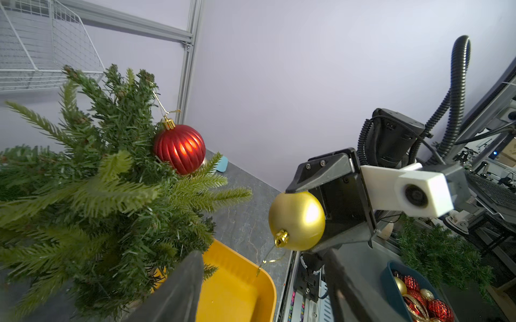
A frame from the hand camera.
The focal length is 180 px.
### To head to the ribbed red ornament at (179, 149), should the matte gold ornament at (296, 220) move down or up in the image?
up

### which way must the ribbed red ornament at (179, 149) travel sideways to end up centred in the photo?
right

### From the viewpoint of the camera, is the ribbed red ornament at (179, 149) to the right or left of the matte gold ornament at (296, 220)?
left

